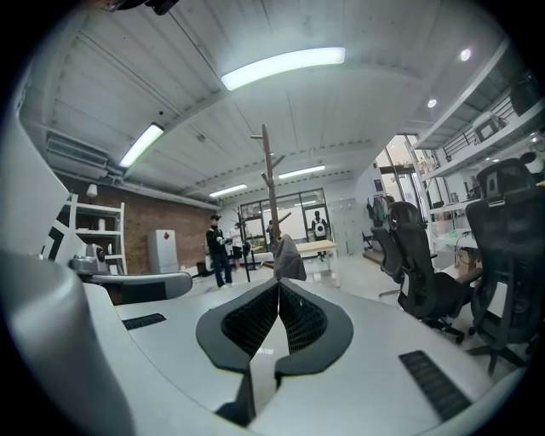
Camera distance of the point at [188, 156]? around 218 centimetres
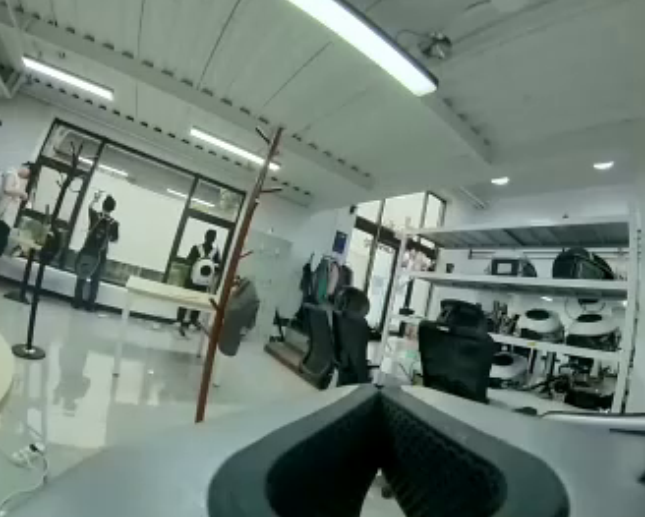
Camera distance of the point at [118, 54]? around 245 centimetres
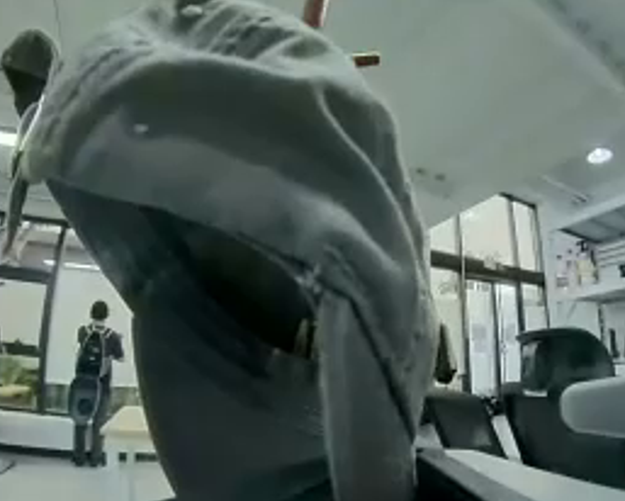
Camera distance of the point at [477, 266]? around 539 centimetres
